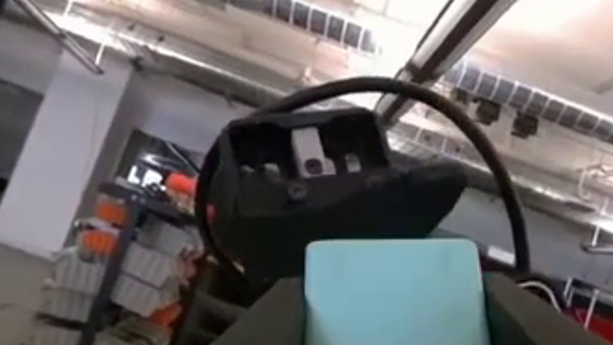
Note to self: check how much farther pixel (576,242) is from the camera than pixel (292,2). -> 1.30m.
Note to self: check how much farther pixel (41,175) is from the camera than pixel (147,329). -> 2.50m.
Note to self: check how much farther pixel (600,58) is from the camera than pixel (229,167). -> 3.40m.
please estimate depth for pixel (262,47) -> 4.56m.
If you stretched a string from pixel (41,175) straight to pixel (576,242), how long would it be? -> 4.56m.
